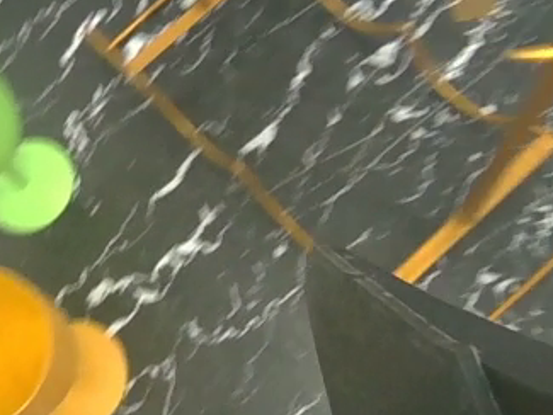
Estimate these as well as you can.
[request] What's the z-distance of the spot at pixel (302, 114) from the camera?
[reply] 55.7 centimeters
[request] I'm wondering how far the spot at pixel (150, 329) is from the spot at pixel (502, 28).
[reply] 33.0 centimeters
[request] distance from camera to the spot at pixel (147, 247)?
[reply] 53.3 centimeters
[request] what is distance of the spot at pixel (502, 28) to the camera
[reply] 56.7 centimeters
[request] Let me know the depth of the spot at pixel (150, 329).
[reply] 51.6 centimeters
[request] Check: the spot at pixel (392, 359) nearer than 30 centimeters to camera?
[reply] yes
